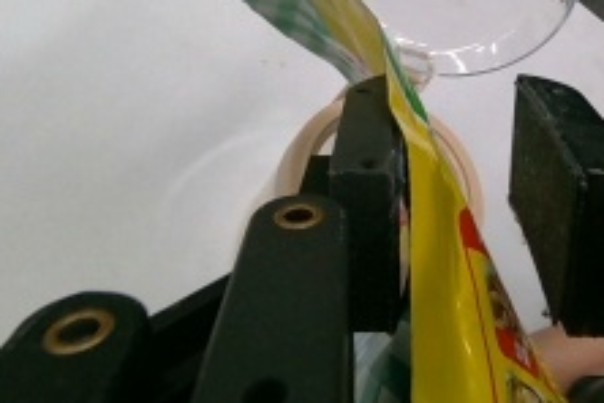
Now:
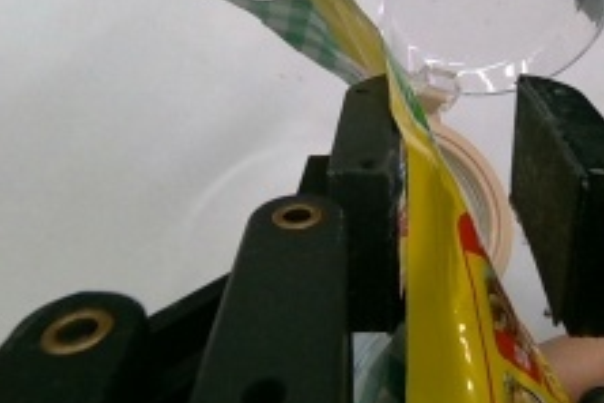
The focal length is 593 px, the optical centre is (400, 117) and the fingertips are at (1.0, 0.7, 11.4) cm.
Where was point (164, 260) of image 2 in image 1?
[143, 241]
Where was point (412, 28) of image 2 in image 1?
[384, 7]
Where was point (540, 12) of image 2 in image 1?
out of view
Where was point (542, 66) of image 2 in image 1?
[512, 48]
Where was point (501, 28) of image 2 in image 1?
[474, 9]
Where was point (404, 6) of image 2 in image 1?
out of view
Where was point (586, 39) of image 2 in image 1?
[556, 21]
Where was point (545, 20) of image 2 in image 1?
[517, 2]
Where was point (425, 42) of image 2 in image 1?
[398, 22]
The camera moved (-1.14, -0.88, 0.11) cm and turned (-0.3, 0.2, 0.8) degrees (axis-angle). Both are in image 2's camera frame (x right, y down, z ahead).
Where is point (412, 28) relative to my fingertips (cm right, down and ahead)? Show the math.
Match in image 1: (384, 7)
Lens distortion: small
Corrected for the turn = (384, 7) rotated by (0.3, -0.2, -0.8) degrees = (380, 4)
Shift in x = 380 - 412 = -32 px
Pixels from centre = 380 - 400 = -20 px
Depth = (focal length * move right - pixels from centre * move ahead) / shift = (593 * (-1.14) - (-20) * 0.11) / (-32) = (-676.02 - (-2.2)) / (-32) = -673.82 / (-32) = 21.1 cm
Right of the camera = (x - centre x) * depth / focal length = (412 - 400) * 21.1 / 593 = 0.4 cm
Down from the camera = (y - centre y) * depth / focal length = (28 - 117) * 21.1 / 593 = -3.2 cm
From the fingertips = (right, down, depth) - fingertips = (0.4, -3.2, 21.1) - (1.0, 0.7, 11.4) = (-0.6, -3.9, 9.7) cm
Between the fingers? no
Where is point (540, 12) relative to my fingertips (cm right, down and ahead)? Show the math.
Match in image 1: out of view, so can't triangulate
Depth by eye ~ 21.8 cm
Right of the camera = (x - centre x) * depth / focal length = (540 - 400) * 21.8 / 593 = 5.1 cm
Down from the camera = (y - centre y) * depth / focal length = (12 - 117) * 21.8 / 593 = -3.9 cm
From the fingertips = (right, down, depth) - fingertips = (5.1, -3.9, 21.8) - (1.0, 0.7, 11.4) = (4.1, -4.6, 10.4) cm
Between the fingers? no
